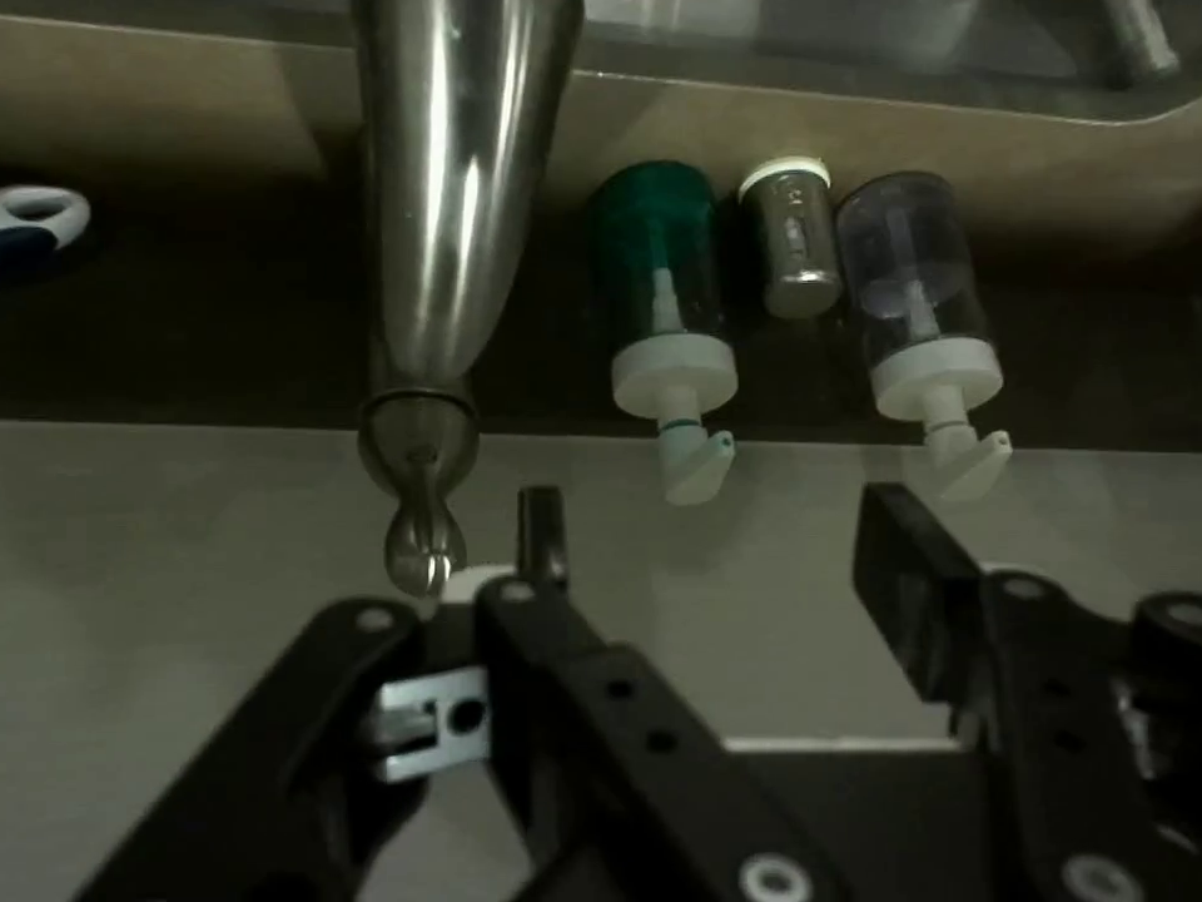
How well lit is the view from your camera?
It is rather dim, with deep shadow across the dark strip behind the faucet.

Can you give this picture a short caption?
Gripper reaching toward a sink's edge

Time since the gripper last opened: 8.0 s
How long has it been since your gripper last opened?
8.0 seconds

Judging by the image, how wide do you think the metal cylinder located at x=796, y=244 is, in centimetres?
Roughly 3.5 centimetres

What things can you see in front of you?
I can see two pump bottles, a small metal container with a pale rim, a shiny metal faucet, part of a sink and black gripper fingers.

